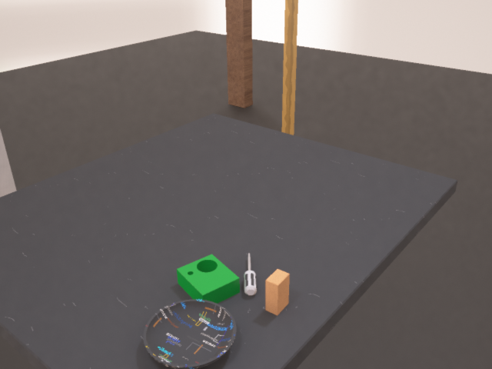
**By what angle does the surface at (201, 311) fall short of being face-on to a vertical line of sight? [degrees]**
44

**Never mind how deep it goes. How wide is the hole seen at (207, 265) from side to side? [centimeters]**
3.1

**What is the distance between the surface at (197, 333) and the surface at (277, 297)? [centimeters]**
11.5

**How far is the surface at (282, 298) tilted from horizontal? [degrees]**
90

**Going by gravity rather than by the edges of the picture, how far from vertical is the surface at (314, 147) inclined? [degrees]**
90

